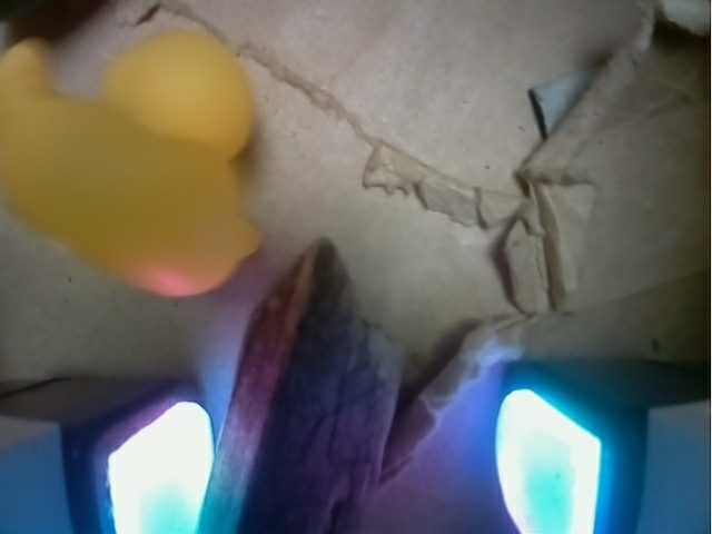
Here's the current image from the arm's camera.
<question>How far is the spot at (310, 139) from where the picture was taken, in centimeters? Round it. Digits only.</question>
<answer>8</answer>
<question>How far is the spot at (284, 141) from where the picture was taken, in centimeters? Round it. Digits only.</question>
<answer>8</answer>
